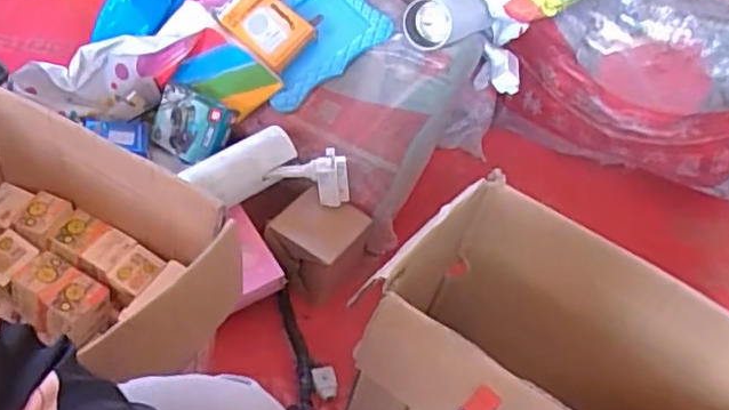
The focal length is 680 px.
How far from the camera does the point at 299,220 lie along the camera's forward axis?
99.8cm

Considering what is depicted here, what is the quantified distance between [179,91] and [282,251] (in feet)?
1.00

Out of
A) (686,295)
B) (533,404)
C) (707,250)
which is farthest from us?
(707,250)

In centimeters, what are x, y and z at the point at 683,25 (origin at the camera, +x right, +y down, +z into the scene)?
(45.3, -26.2, 103.1)

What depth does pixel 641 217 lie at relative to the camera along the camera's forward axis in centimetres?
135.0

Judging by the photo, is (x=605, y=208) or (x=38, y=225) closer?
(x=38, y=225)

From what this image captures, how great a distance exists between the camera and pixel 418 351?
0.66 meters

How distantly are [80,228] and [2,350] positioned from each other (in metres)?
0.51

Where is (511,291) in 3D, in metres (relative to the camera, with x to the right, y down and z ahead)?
(0.166, 0.098, 0.850)

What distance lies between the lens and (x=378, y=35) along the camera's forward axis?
3.402 feet

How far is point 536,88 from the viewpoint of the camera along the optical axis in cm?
123.4

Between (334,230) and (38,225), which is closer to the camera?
(38,225)

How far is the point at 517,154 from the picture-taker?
4.579 feet

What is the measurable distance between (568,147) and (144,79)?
2.586 feet

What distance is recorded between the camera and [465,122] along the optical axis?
1265mm

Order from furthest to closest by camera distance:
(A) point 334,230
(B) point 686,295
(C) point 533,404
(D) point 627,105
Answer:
(D) point 627,105, (A) point 334,230, (B) point 686,295, (C) point 533,404

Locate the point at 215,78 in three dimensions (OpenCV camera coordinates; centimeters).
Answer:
(-23.8, -20.1, 104.8)

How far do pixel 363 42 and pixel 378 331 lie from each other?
512mm

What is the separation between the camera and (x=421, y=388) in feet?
2.19

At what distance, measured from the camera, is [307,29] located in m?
1.05

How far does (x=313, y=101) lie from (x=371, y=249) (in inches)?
9.59

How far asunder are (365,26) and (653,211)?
2.160 feet

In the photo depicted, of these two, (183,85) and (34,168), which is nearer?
(34,168)
